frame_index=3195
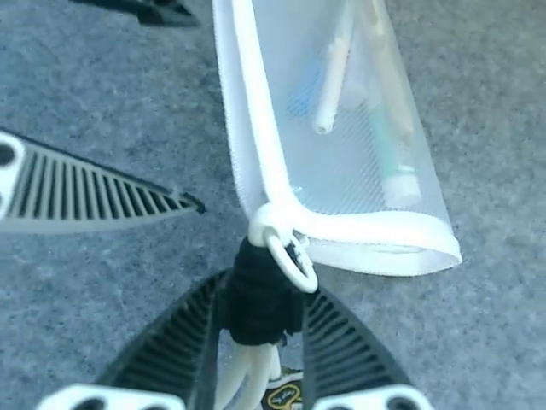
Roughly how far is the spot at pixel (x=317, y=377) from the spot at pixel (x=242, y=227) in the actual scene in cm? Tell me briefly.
Roughly 13.3cm in a straight line.

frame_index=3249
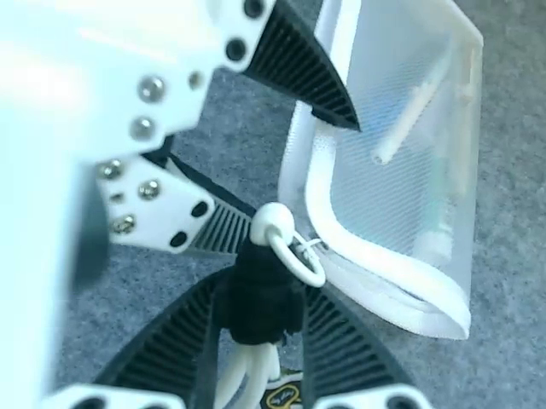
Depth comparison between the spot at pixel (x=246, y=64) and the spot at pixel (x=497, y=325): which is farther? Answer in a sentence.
The spot at pixel (x=497, y=325) is the farther one.

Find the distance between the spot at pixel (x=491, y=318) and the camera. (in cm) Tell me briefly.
Looks like 21.2cm.

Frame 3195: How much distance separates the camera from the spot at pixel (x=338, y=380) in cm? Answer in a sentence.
The camera is 8.2cm from the spot at pixel (x=338, y=380).

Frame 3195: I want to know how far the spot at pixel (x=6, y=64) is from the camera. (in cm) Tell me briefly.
Estimated at 23.3cm.

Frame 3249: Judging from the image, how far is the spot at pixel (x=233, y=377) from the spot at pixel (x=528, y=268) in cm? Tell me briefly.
About 19.6cm, straight-line.

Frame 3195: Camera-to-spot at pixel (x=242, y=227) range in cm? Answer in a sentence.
It's about 21.1cm away.

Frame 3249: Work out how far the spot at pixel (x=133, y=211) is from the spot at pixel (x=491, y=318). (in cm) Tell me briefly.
Roughly 19.9cm.

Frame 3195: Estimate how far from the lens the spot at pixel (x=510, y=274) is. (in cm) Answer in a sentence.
I'd say 21.4cm.

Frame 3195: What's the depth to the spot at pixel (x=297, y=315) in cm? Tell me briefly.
Maybe 11.0cm.

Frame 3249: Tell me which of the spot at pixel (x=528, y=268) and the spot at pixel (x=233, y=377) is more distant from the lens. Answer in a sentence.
That's the spot at pixel (x=528, y=268).

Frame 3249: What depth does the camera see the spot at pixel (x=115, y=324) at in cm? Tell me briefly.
Close to 18.8cm.

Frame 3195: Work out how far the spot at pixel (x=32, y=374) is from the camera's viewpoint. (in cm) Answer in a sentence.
It's roughly 17.5cm from the lens.

